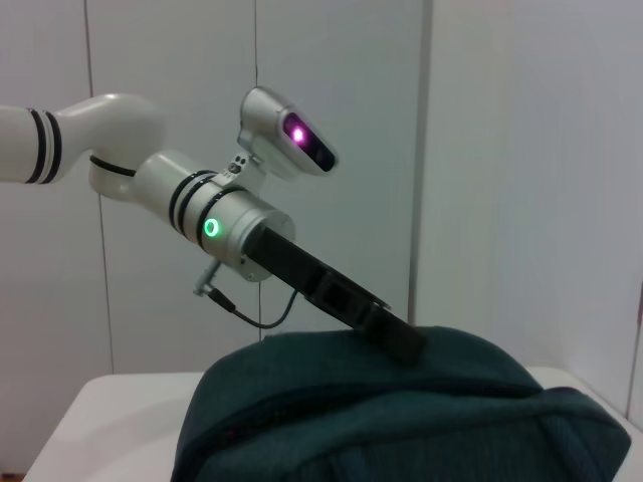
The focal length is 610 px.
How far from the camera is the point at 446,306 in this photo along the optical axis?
1154mm

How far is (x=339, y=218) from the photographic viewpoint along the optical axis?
1.29 meters

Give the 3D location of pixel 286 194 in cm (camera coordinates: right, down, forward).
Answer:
(-8.7, -10.2, 126.7)

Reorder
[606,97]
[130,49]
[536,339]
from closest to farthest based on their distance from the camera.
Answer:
[606,97] < [536,339] < [130,49]

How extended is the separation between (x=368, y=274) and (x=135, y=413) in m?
0.78

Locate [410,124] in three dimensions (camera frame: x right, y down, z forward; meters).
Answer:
(0.167, -0.242, 1.239)

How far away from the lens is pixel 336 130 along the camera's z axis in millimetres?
1232

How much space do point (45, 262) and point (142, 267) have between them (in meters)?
0.19

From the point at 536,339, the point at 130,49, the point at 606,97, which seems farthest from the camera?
the point at 130,49

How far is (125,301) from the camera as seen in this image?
1316mm

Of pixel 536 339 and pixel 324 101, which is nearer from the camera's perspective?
pixel 536 339

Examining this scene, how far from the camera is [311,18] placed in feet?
3.82

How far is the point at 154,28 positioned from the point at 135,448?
33.09 inches

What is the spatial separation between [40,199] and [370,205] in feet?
2.19

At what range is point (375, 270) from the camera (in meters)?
1.34

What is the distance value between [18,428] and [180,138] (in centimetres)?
77.5

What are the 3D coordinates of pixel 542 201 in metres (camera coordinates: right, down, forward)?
(0.272, -0.053, 0.779)

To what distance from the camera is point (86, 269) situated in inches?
50.72

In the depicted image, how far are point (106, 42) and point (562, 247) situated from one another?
0.89 metres

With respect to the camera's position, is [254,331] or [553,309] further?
[254,331]

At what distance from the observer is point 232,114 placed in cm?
120.7

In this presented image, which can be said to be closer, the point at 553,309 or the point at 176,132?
the point at 553,309

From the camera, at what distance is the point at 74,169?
1.22 meters
